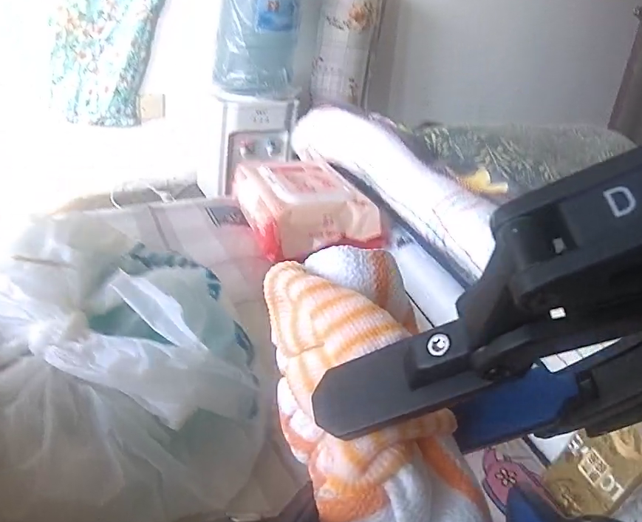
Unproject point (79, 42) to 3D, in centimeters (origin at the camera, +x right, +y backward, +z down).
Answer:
(-81.2, -160.1, -74.2)

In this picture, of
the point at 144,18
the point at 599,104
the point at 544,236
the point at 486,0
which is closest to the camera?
the point at 544,236

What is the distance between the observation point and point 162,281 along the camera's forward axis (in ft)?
0.955

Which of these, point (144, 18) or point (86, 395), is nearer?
point (86, 395)

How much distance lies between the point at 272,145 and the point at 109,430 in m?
1.636

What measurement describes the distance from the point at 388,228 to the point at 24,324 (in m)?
0.377

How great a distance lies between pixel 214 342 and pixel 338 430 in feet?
0.546

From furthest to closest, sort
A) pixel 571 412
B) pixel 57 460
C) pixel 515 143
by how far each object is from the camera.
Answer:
pixel 515 143 > pixel 57 460 > pixel 571 412

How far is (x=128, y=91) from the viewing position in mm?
1754

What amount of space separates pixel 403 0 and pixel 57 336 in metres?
1.961

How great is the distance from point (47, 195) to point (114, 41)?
22.54 inches

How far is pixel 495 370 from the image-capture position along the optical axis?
12.2 cm

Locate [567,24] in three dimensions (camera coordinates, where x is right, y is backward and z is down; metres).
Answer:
(1.012, -2.099, -1.089)

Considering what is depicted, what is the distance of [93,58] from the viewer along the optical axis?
5.408ft

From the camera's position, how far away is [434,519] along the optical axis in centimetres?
13.2

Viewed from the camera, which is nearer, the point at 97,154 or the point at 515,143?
the point at 515,143

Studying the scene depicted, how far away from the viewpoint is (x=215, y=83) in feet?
5.666

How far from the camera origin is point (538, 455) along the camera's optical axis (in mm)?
329

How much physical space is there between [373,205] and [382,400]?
422 millimetres

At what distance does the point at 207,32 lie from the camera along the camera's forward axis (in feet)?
5.819

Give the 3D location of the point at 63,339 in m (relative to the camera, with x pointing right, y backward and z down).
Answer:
(-0.134, -0.260, 0.034)

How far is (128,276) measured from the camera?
0.947 ft
